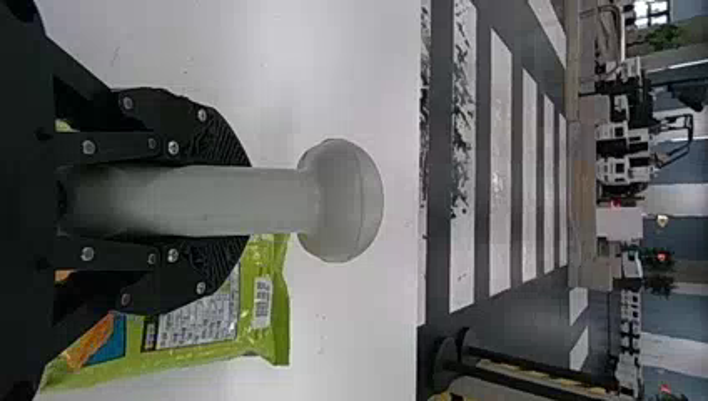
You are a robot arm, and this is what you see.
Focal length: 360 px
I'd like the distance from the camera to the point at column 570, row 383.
About 245.7 centimetres.
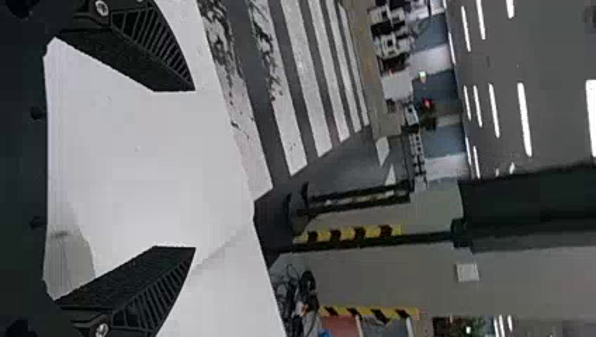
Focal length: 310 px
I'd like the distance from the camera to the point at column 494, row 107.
About 731.4 centimetres.
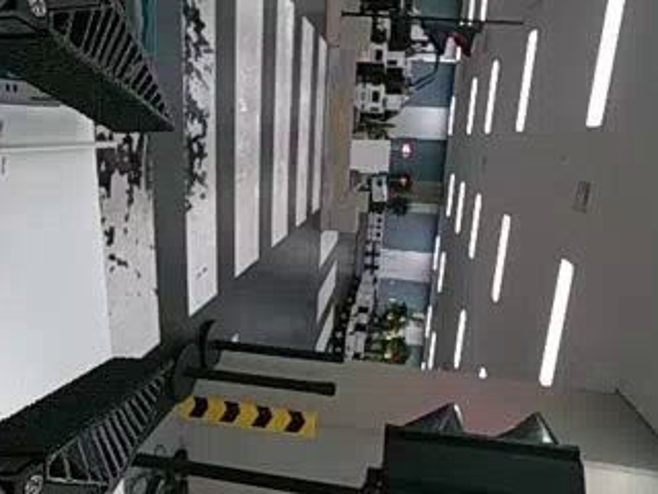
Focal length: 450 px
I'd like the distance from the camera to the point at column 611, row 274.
About 315.4 centimetres.
